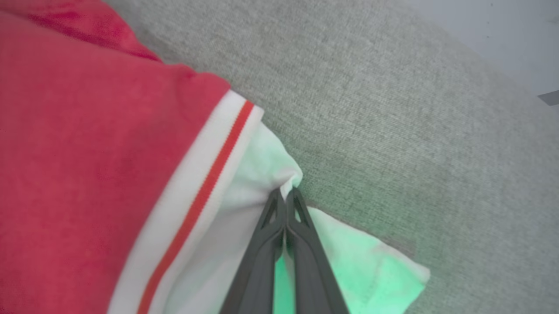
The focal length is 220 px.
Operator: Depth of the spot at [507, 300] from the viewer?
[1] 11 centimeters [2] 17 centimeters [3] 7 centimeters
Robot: [1] 11 centimeters
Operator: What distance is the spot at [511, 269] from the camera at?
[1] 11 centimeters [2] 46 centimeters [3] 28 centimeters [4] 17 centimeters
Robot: [1] 11 centimeters
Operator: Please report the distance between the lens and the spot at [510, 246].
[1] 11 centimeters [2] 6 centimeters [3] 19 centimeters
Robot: [1] 11 centimeters
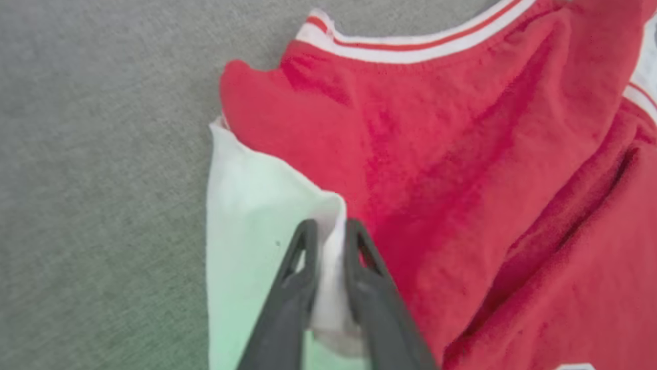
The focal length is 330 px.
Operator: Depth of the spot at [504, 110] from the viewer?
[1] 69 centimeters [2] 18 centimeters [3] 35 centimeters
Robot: [2] 18 centimeters
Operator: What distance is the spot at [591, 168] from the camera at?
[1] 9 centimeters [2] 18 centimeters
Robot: [2] 18 centimeters
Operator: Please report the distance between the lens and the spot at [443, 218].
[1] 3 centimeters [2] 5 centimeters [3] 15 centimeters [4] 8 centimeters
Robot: [3] 15 centimeters
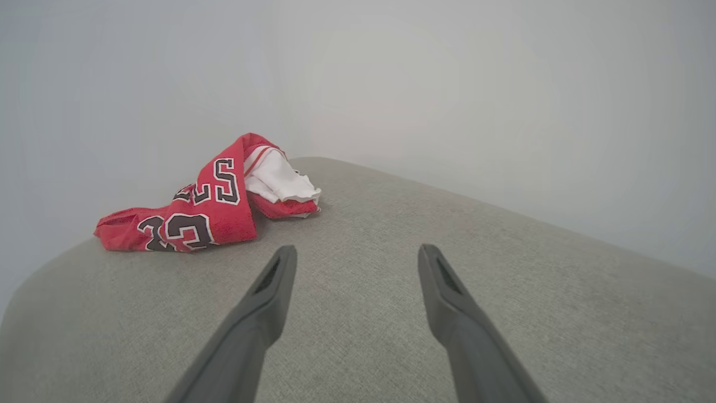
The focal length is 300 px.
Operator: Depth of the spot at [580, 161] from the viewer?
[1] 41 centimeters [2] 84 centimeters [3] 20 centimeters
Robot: [1] 41 centimeters
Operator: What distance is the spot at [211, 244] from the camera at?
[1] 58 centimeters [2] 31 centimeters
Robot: [2] 31 centimeters
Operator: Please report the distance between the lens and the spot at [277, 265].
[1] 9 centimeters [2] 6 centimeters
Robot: [1] 9 centimeters
